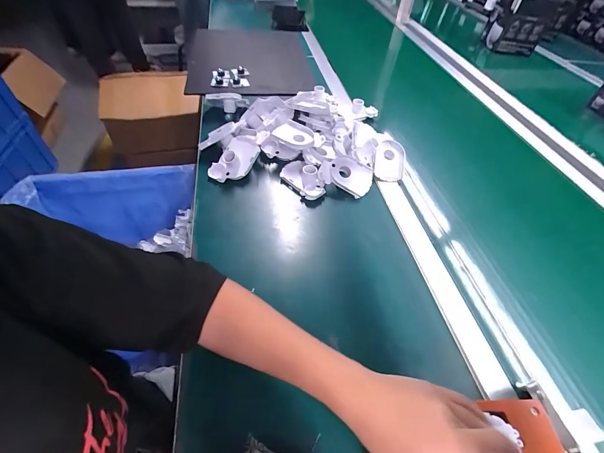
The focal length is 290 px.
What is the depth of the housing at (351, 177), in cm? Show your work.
Edges: (331, 162), (370, 188)
Real size ≈ 9.1 cm
Apparent size = √((370 - 331)² + (188 - 162)²) = 47 px
Depth = focal length × real size / apparent size = 290 × 9.1 / 47 = 56.1 cm
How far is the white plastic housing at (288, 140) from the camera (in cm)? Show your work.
Edges: (268, 157), (317, 132)
Real size ≈ 11.4 cm
Apparent size = √((317 - 268)² + (157 - 132)²) = 55 px
Depth = focal length × real size / apparent size = 290 × 11.4 / 55 = 60.1 cm
